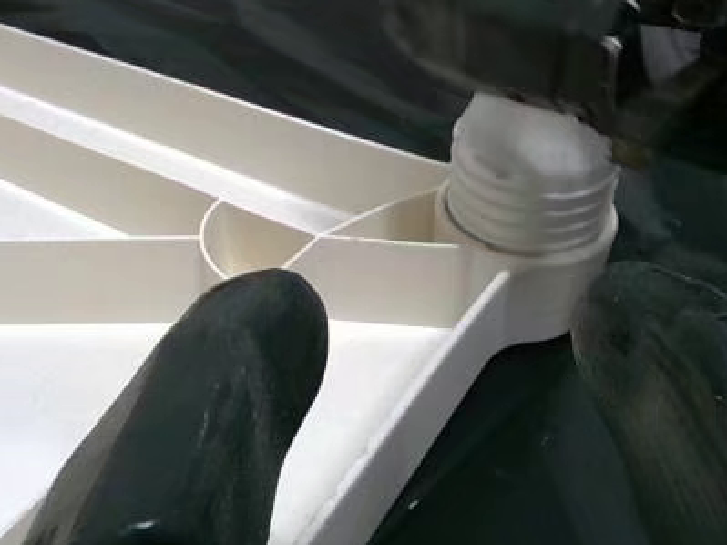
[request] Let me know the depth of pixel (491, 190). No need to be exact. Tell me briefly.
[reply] 206 mm, roughly.
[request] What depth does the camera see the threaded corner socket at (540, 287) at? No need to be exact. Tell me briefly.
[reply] 218 mm.
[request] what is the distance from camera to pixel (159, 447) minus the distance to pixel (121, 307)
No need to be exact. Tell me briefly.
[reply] Close to -139 mm.
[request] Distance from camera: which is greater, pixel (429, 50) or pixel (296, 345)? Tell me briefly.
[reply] Pixel (429, 50).
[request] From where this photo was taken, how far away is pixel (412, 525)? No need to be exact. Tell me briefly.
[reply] Roughly 186 mm.
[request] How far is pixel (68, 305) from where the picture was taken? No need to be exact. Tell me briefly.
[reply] Roughly 203 mm from the viewpoint.
